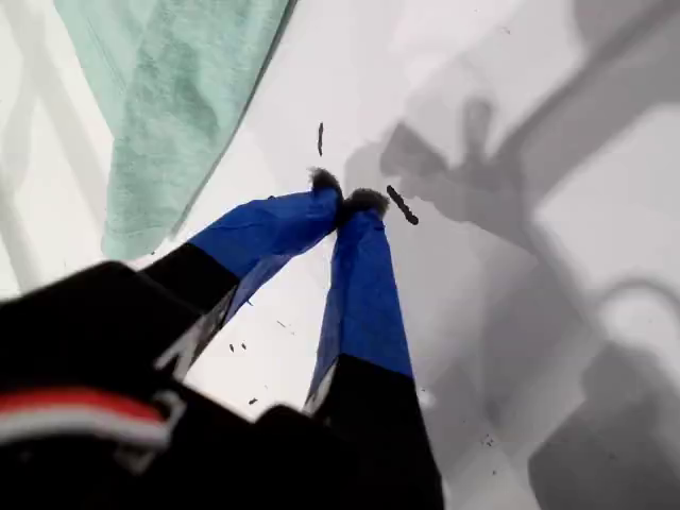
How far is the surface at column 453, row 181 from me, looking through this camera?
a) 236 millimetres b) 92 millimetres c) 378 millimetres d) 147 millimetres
d)
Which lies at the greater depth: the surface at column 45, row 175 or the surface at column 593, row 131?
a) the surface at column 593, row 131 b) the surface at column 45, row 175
b)
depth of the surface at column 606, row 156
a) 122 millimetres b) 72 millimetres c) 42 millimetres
a)
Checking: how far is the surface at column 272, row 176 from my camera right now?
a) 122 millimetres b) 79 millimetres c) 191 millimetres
c)
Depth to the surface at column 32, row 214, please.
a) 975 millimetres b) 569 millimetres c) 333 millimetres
c)
